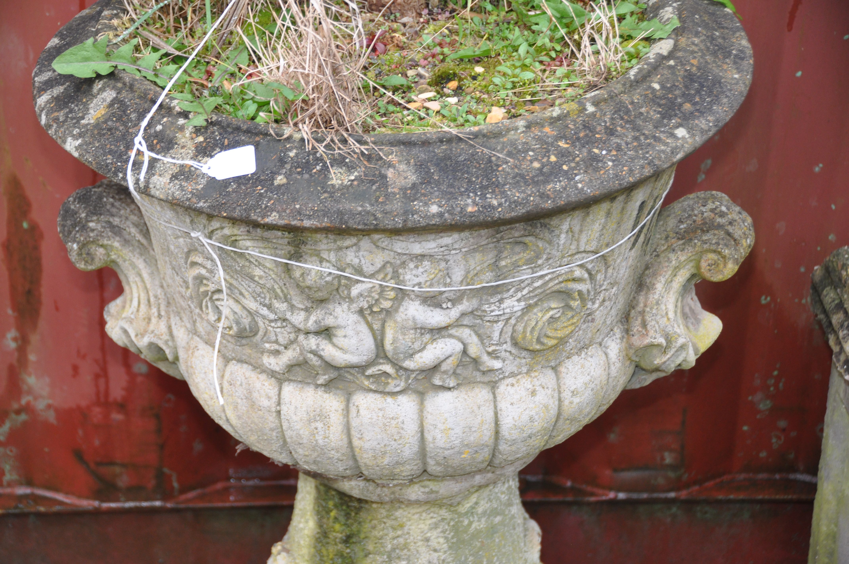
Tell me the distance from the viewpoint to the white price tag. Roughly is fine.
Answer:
Looks like 89 centimetres.
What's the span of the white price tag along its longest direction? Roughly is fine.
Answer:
Probably 4 centimetres.
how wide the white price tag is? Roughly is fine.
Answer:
About 2 centimetres.
